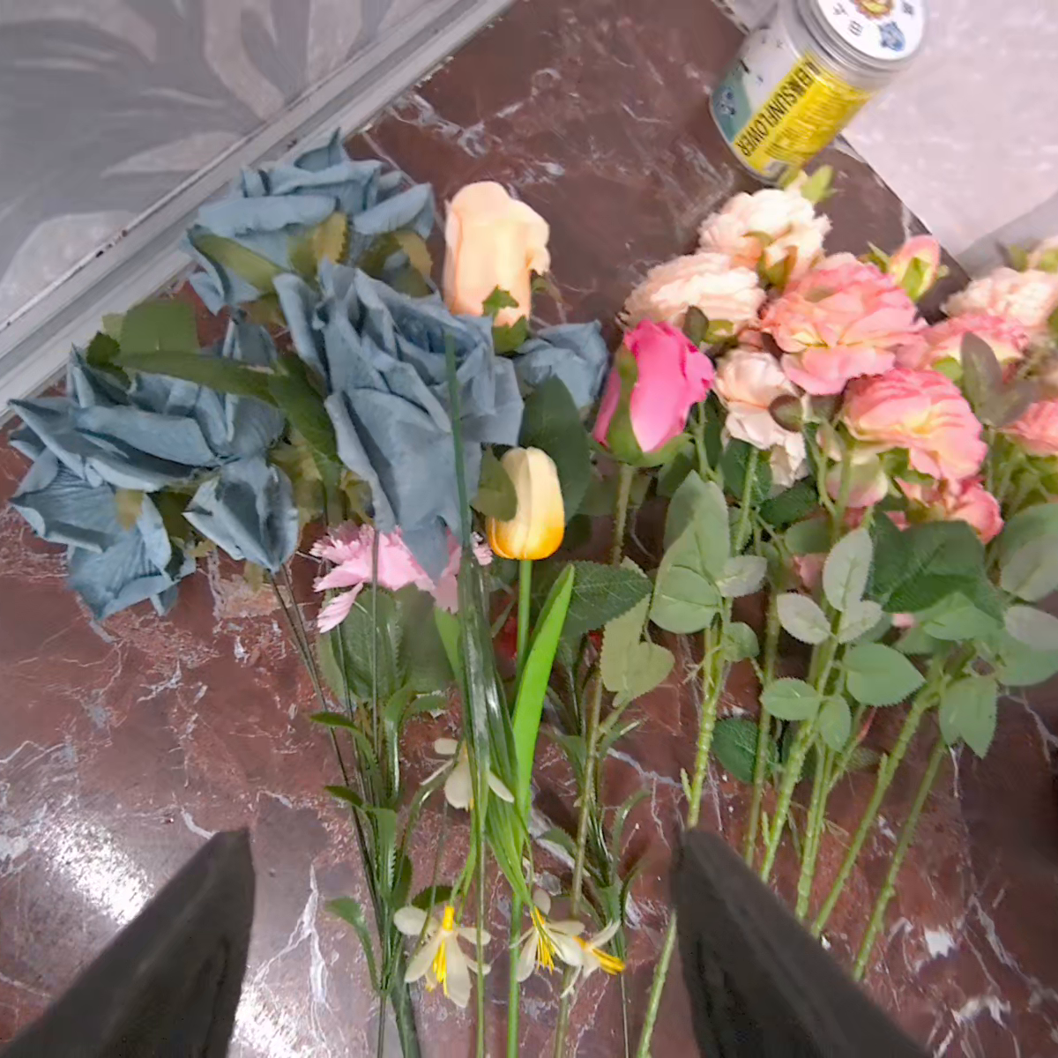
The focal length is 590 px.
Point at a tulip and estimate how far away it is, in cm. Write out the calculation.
Pixel: (522, 503)
Opposite edges: (519, 560), (542, 451)
Span in pixels = √((542 − 519)² + (560 − 451)²) = 111 px
Physical span ≈ 4.4 cm
Depth = focal length × physical span ÷ span in pixels = 590 × 4.4 ÷ 111 = 23.4 cm
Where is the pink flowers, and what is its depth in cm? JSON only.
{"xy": [903, 559], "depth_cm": 30.4}
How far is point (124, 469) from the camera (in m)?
0.202
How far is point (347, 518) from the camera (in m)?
0.220
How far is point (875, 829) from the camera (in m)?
0.347
